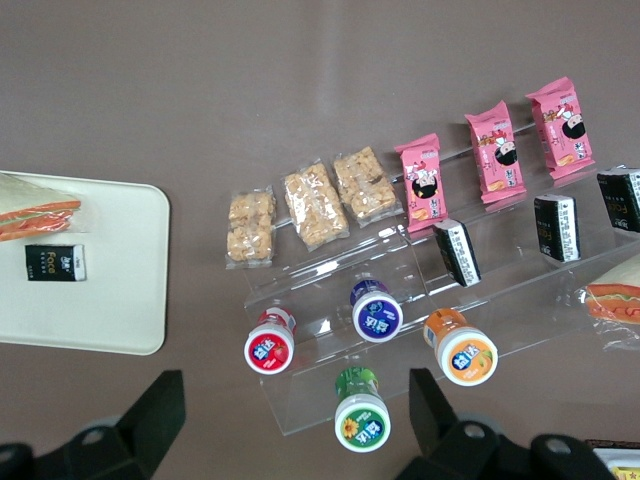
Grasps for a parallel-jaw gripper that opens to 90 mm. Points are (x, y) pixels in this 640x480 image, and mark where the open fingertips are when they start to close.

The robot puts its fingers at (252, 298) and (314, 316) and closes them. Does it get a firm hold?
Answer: No

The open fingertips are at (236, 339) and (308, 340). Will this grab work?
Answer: Yes

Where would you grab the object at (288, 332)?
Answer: [[242, 331], [302, 350]]

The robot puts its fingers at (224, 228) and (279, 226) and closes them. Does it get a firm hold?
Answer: Yes

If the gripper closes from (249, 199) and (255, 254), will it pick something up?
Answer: No

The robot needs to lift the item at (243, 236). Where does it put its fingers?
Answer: [[223, 228], [281, 228]]

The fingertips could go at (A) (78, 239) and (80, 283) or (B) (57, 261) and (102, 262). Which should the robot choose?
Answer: A

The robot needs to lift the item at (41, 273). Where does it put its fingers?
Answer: [[68, 238], [72, 283]]

